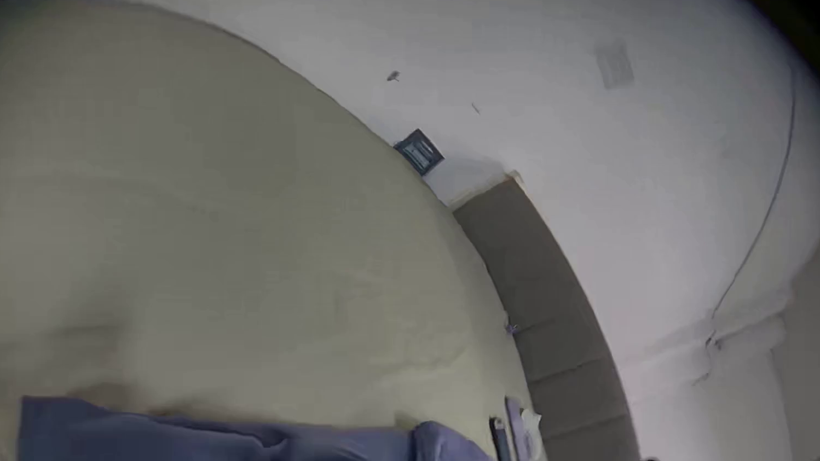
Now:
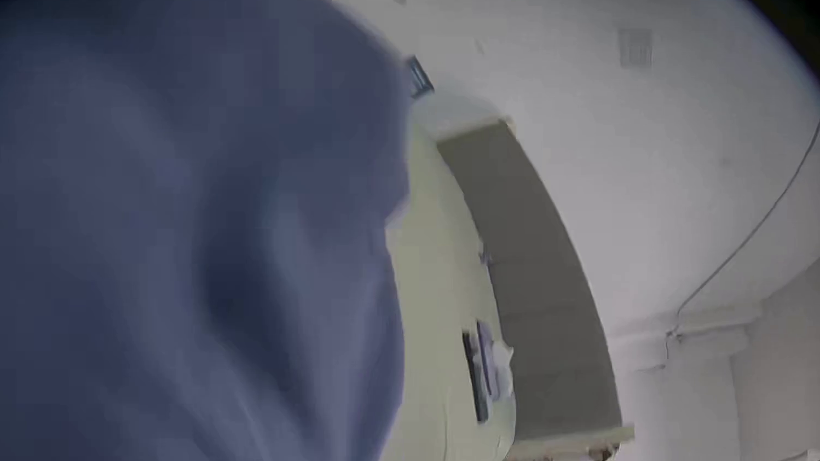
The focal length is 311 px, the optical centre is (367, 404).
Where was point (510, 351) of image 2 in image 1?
[538, 417]
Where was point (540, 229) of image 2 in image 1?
[557, 292]
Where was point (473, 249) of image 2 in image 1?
[499, 322]
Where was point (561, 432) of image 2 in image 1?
out of view
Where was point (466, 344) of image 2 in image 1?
[493, 428]
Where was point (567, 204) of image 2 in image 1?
[586, 241]
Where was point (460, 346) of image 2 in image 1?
[487, 431]
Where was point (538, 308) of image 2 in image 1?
[561, 371]
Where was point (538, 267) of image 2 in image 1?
[558, 330]
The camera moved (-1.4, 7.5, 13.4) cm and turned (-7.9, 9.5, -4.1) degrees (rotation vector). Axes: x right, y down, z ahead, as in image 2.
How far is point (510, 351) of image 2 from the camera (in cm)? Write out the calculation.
In image 1: (538, 417)
Lens distortion: too large to triangulate
Depth by eye: about 68.1 cm
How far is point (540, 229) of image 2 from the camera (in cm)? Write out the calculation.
In image 1: (557, 292)
Lens distortion: too large to triangulate
Depth by eye: about 69.6 cm
